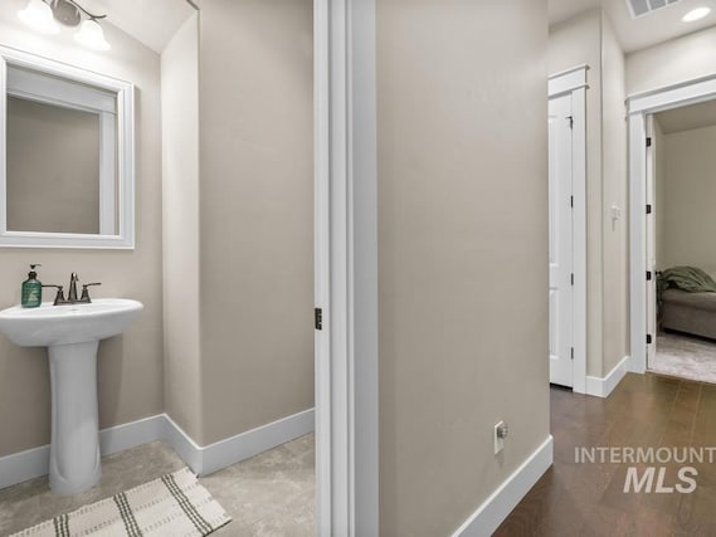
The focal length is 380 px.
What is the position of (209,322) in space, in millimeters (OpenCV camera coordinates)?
(-720, 262, 1845)

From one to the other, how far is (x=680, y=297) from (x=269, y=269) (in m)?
4.87

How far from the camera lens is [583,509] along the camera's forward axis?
1.55 meters

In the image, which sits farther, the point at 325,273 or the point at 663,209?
the point at 663,209

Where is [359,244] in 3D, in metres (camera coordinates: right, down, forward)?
(0.00, -0.06, 0.92)

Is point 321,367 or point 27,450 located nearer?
point 321,367

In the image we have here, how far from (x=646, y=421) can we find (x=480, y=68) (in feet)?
7.59

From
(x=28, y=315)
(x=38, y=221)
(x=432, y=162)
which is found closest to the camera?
(x=432, y=162)

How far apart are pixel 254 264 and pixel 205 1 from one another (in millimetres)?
1261

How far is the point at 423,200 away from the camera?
3.67 ft

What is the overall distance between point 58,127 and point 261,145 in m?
1.03

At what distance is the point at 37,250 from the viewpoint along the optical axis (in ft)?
5.97

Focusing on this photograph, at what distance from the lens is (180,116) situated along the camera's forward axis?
1.96 meters

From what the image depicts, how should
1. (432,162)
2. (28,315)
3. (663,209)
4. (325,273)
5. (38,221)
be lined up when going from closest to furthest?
(325,273) < (432,162) < (28,315) < (38,221) < (663,209)

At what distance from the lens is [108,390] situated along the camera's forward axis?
2035mm

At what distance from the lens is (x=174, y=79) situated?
79.9 inches

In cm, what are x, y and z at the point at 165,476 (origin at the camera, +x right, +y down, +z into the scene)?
(-91, 98, 180)

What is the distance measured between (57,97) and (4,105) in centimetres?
24

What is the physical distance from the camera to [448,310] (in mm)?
1216

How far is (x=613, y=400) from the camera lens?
267 centimetres

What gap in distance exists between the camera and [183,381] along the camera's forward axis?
1.99 metres

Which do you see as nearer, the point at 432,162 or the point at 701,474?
the point at 432,162

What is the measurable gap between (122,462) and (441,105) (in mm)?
2209
